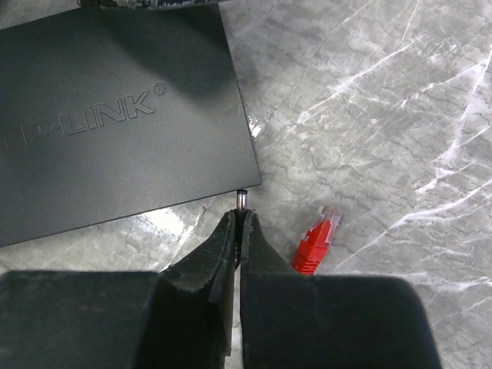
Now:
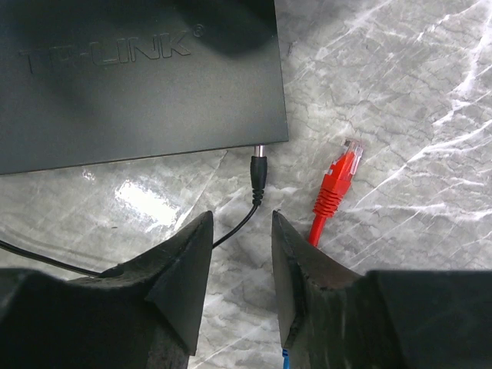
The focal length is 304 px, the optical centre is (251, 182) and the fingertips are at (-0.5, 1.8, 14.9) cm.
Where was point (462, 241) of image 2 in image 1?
[444, 311]
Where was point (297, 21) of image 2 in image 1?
[279, 85]
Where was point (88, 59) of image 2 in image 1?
[59, 130]
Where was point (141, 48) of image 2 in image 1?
[108, 113]
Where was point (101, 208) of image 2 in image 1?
[81, 259]
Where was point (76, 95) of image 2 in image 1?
[52, 165]
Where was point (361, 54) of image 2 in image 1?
[343, 119]
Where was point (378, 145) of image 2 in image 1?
[358, 211]
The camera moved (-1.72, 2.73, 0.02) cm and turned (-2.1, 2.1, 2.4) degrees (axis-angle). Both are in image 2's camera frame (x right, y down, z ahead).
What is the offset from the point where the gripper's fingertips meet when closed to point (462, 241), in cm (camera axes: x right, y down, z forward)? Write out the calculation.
Same point in image 1: (444, 311)
Lens distortion: small
Without the rotation = (444, 311) rotated by (2.1, -2.1, -2.4) degrees = (431, 288)
Parallax in y = 288 - 241 = 47 px
Pixels from centre = 288 - 182 = 106 px
Depth = (focal length * move down - pixels from centre * move ahead) / parallax = (304 * 2.73 - 106 * 0.02) / 47 = (829.92 - 2.12) / 47 = 827.8 / 47 = 17.6 cm
Right of the camera ~ 12.4 cm
Down from the camera ~ 3.4 cm
From the fingertips = (right, down, depth) - fingertips = (12.4, 3.4, 17.6) - (-0.5, 1.8, 14.9) = (12.9, 1.6, 2.7) cm
Between the fingers? no
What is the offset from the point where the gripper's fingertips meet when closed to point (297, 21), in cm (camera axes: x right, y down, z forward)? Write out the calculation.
Same point in image 1: (279, 85)
Lens distortion: small
Without the rotation = (279, 85) rotated by (2.1, -2.1, -2.4) degrees = (264, 72)
Parallax in y = 72 - 21 = 51 px
Pixels from centre = 72 - 182 = -110 px
Depth = (focal length * move down - pixels from centre * move ahead) / parallax = (304 * 2.73 - (-110) * 0.02) / 51 = (829.92 - (-2.2)) / 51 = 832.12 / 51 = 16.3 cm
Right of the camera = (x - centre x) * depth / focal length = (297 - 251) * 16.3 / 304 = 2.5 cm
Down from the camera = (y - centre y) * depth / focal length = (21 - 182) * 16.3 / 304 = -8.6 cm
From the fingertips = (right, down, depth) - fingertips = (2.5, -8.6, 16.3) - (-0.5, 1.8, 14.9) = (3.0, -10.4, 1.4) cm
Between the fingers? no
